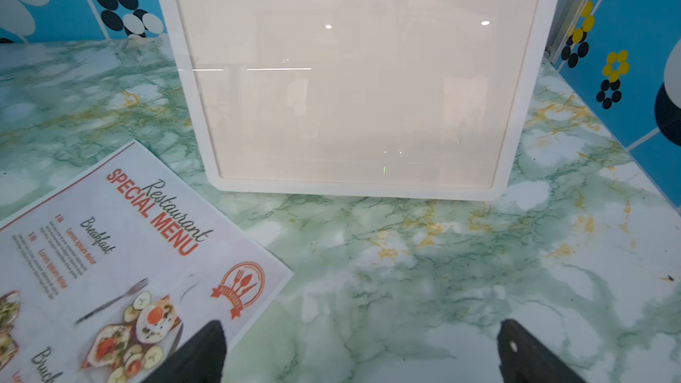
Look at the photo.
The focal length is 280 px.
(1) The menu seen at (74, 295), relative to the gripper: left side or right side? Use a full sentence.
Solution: To reach the menu seen at (74, 295), the hand has to go left.
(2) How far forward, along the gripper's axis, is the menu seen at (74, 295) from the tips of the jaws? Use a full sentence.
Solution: Measured along the approach axis, the fingertips are short of the menu seen at (74, 295) by 63 mm.
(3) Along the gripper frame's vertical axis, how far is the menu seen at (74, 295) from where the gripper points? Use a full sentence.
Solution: The TCP, moving up or down in the end effector's frame to center on the menu seen at (74, 295), needs to go 54 mm down.
